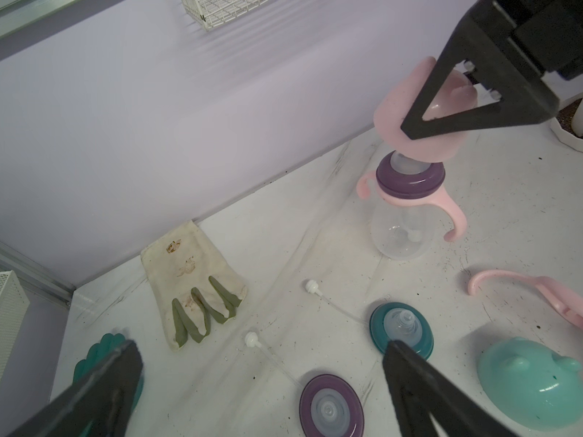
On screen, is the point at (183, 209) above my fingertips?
yes
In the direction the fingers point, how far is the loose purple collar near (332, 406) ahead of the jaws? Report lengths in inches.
3
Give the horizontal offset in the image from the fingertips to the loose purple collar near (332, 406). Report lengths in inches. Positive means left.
-3
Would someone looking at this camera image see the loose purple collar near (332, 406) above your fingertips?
no
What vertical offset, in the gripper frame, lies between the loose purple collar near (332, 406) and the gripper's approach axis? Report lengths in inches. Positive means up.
-8
